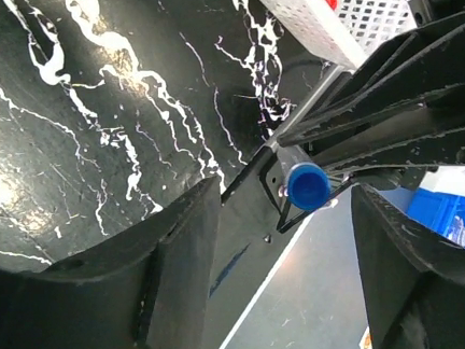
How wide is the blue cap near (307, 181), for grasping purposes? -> about 0.5 inches
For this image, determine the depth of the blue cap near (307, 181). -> about 5.0 inches
